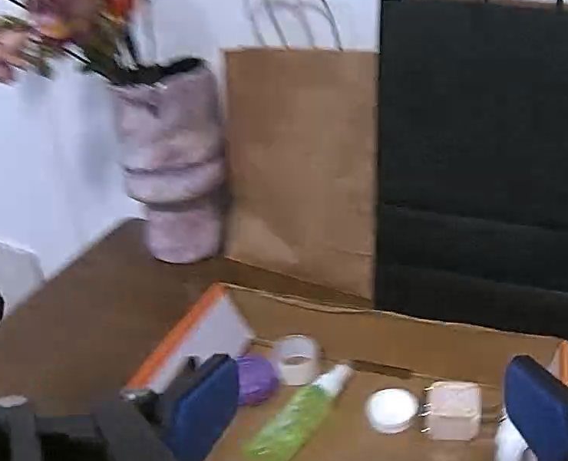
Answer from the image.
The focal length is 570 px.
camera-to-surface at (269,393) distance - 507 millimeters
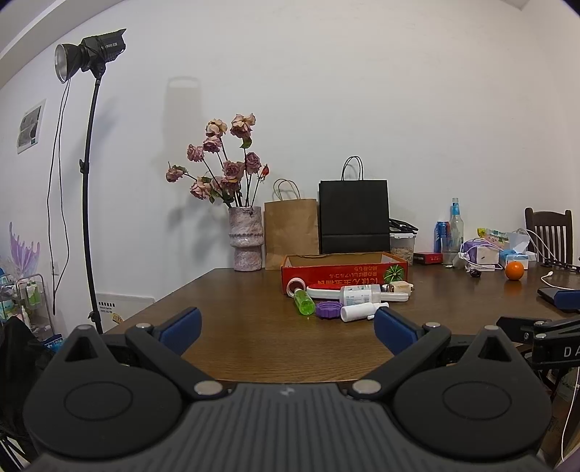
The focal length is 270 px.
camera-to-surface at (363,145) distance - 1044 millimeters
